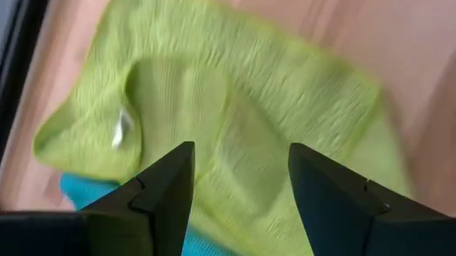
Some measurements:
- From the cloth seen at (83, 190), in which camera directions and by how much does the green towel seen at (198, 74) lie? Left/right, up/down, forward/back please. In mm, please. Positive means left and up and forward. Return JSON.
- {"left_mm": -111, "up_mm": 103, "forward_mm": -45}
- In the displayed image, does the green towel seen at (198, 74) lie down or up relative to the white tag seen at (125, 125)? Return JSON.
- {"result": "up"}
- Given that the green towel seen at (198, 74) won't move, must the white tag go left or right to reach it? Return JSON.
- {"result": "right"}
